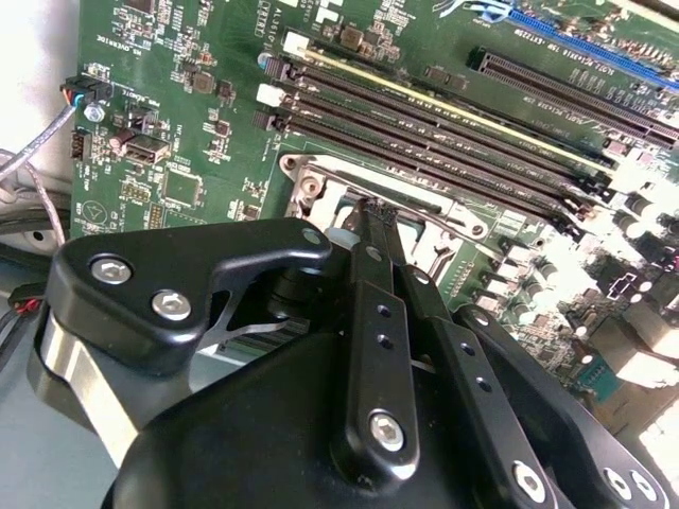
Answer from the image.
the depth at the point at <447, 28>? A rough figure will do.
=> 16 centimeters
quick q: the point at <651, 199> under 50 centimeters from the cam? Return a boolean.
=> true
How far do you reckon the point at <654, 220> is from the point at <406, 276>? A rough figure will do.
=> 15 centimeters
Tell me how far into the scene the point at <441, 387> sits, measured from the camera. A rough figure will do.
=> 9 centimeters
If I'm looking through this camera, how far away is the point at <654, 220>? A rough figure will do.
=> 20 centimeters
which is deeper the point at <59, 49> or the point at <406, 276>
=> the point at <59, 49>
